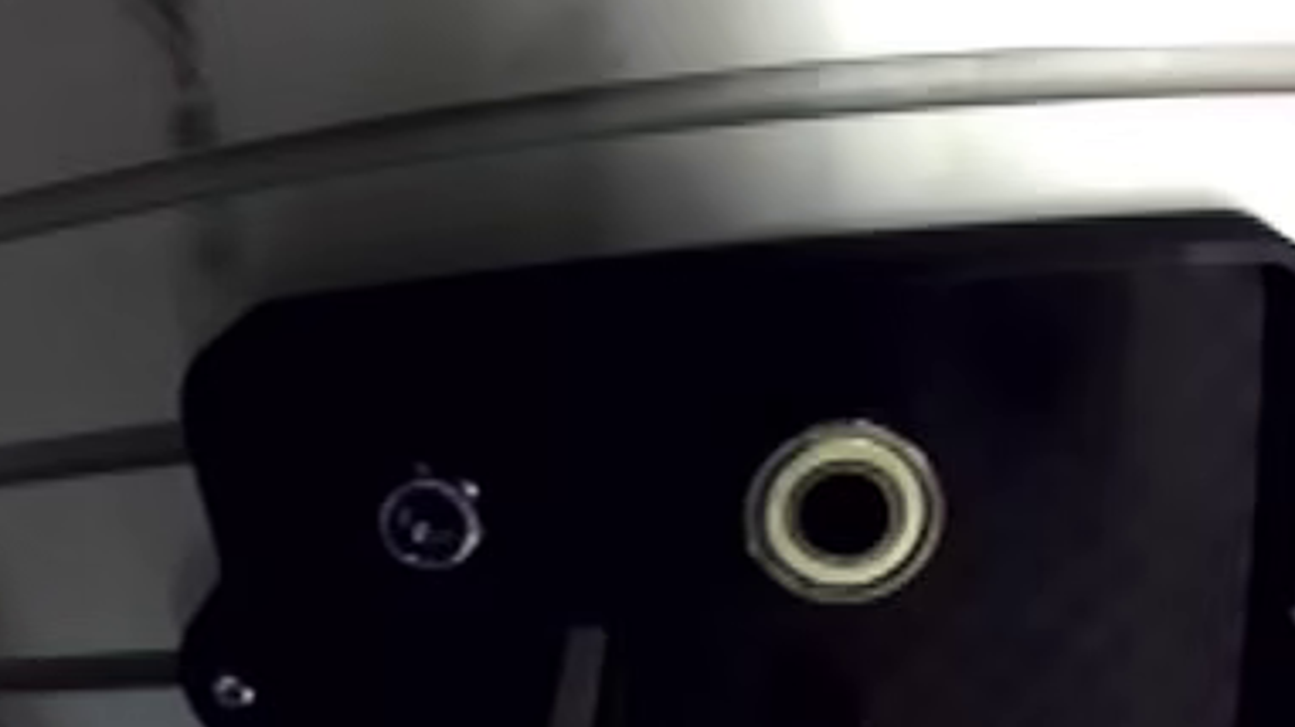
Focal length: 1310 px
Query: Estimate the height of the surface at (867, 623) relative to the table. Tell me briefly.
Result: It's 0.0 cm up.
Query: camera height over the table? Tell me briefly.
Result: It's 21.7 cm up.
